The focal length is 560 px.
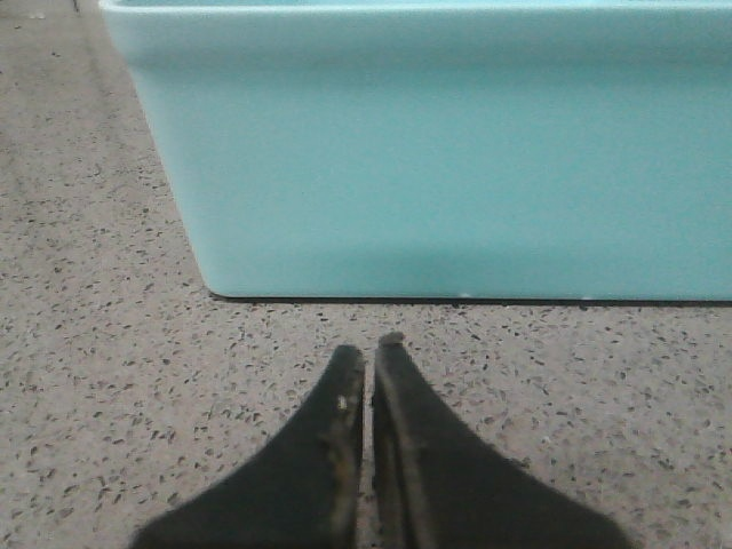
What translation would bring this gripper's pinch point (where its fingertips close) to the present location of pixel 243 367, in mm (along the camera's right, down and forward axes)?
(-39, 4, 65)

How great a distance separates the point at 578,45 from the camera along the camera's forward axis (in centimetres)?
14.3

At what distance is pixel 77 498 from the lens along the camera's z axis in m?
0.146

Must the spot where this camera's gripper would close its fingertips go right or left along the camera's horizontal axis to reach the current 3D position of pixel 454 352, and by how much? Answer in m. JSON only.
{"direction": "right", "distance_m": 0.029}

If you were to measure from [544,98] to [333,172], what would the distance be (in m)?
0.063

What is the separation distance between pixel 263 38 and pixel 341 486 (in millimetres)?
118

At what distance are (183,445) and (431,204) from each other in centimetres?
10.0

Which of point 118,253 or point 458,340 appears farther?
point 118,253

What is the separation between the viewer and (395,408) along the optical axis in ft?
0.279

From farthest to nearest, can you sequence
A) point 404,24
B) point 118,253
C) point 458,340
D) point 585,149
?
point 118,253 > point 458,340 > point 585,149 > point 404,24

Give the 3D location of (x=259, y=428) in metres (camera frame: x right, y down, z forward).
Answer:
(-0.031, 0.051, 0.162)

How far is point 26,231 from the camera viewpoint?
0.250 metres

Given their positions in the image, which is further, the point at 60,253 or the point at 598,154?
the point at 60,253

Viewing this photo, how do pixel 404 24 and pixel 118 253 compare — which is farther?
pixel 118 253

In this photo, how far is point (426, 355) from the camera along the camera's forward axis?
0.184 m

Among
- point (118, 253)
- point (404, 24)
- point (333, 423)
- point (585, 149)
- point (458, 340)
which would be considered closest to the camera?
point (333, 423)

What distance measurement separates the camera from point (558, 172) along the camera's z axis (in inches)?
6.55

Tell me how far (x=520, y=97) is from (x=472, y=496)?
0.386 feet

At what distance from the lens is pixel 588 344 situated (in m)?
0.187

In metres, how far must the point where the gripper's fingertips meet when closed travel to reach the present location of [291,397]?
0.060

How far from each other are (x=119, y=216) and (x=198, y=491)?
15.3 centimetres

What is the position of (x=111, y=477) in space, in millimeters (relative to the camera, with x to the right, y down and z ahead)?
(-67, 60, 150)

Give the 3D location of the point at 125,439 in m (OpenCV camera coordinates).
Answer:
(-0.068, 0.053, 0.160)

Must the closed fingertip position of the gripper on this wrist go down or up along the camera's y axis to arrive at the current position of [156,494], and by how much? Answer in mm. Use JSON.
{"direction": "down", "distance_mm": 29}

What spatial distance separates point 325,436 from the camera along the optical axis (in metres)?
0.075

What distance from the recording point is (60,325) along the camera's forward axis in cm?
19.9

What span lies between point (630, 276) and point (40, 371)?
0.641 ft
